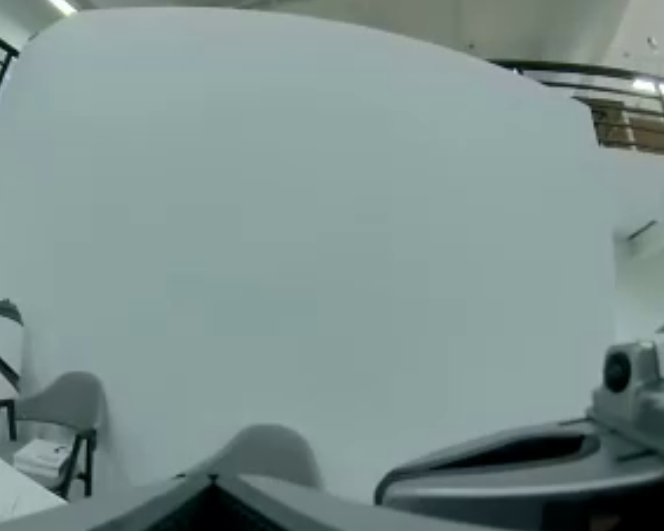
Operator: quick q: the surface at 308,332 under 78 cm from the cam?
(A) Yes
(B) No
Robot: B
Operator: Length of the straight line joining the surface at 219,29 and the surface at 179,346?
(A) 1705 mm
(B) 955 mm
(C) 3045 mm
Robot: A
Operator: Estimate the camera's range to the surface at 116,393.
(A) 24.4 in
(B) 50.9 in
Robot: B
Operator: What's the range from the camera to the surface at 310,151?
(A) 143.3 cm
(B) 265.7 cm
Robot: A
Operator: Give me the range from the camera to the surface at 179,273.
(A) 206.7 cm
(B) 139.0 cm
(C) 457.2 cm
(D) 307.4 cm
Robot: B
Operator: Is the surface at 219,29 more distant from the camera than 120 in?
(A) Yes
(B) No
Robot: B
